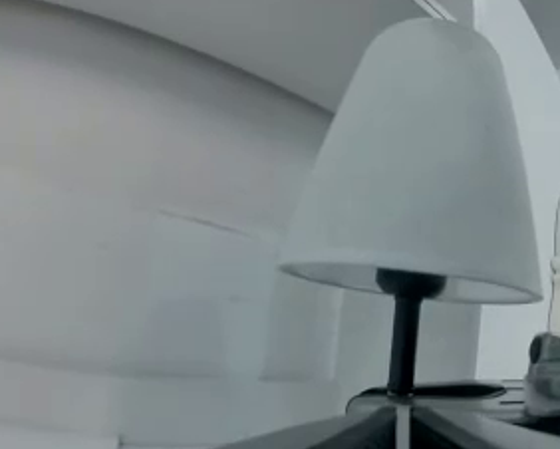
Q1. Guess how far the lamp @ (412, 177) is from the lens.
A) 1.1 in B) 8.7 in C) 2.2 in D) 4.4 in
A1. D

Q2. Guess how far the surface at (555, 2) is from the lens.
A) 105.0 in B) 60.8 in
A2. A

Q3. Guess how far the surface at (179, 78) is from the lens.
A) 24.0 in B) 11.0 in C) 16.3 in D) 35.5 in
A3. C

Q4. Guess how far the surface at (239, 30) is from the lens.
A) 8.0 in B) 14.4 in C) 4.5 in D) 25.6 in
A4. B

